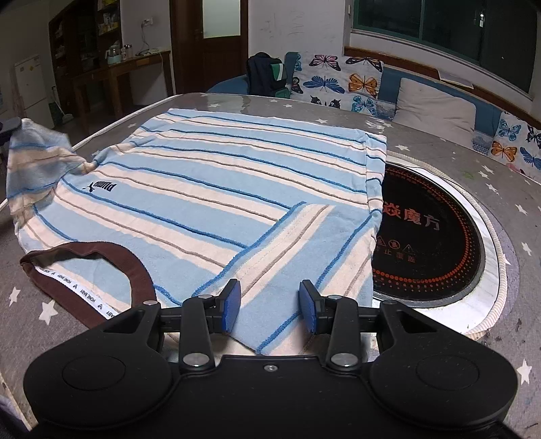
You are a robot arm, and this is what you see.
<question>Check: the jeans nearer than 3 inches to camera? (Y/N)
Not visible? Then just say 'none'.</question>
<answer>none</answer>
<question>Locate a brown collar with one point. Not visible? Then just say 'none'.</question>
<answer>(135, 274)</answer>
